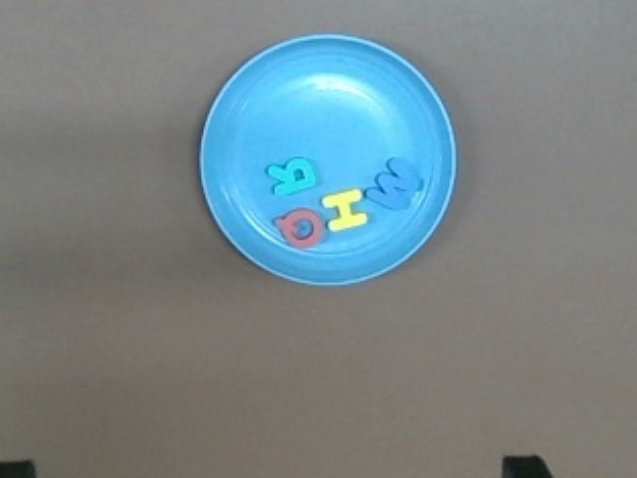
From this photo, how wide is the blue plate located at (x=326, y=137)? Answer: 0.196 meters
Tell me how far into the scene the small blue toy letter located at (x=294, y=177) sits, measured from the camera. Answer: 0.628 meters
